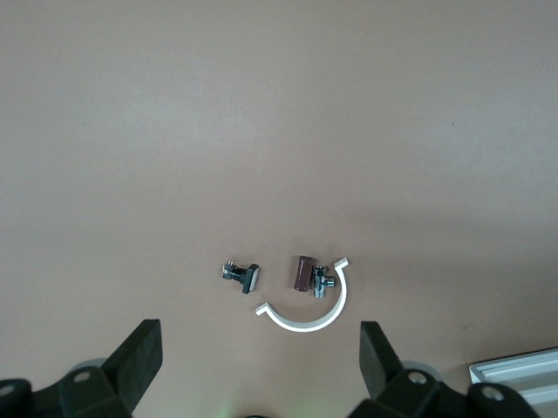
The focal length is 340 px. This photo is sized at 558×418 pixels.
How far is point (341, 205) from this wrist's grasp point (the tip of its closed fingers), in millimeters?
478

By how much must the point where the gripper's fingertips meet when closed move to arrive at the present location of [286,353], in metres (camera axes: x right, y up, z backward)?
(0.020, -0.218, -0.507)

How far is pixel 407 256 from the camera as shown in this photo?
0.629 meters

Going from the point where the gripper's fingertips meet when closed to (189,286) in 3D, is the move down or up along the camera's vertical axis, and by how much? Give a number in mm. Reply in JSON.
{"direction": "down", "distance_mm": 81}

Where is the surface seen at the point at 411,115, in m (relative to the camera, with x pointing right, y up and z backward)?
(0.227, 0.171, -0.590)

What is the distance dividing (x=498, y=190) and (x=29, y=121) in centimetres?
86.8

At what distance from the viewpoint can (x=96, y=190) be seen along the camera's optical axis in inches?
25.09

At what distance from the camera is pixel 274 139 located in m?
0.608

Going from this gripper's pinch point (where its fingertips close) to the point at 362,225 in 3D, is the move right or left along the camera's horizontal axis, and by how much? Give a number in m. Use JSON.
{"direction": "right", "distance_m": 0.159}

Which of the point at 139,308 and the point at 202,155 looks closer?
the point at 202,155

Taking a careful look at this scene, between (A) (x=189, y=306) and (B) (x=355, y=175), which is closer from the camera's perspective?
(B) (x=355, y=175)

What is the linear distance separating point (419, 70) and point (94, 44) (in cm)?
57.3

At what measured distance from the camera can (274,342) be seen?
669 mm

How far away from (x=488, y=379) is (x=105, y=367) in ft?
2.396

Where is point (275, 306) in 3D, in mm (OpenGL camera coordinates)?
(-13, -184, -657)

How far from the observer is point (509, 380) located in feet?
2.061

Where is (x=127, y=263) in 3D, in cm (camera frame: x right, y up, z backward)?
(-30.1, -9.9, -65.7)

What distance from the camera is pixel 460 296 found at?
0.637 meters

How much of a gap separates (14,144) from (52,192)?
112 millimetres

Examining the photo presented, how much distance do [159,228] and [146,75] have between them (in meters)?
0.280

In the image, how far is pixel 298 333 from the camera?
0.664m

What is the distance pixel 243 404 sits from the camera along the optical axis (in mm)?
693

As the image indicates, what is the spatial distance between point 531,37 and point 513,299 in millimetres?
464

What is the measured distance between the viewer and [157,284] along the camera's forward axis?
66.1 centimetres
